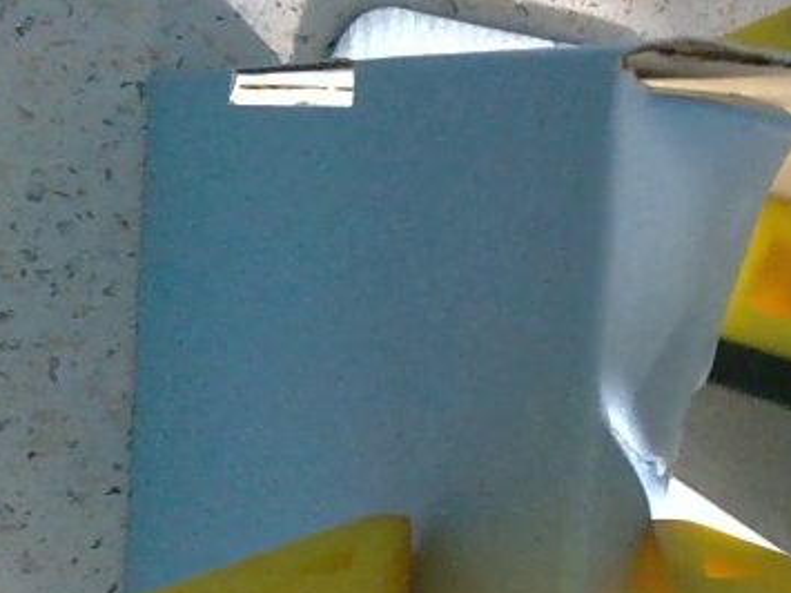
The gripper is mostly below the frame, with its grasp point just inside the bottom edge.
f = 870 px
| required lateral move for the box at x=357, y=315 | left |
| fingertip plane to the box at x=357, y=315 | 2 centimeters |
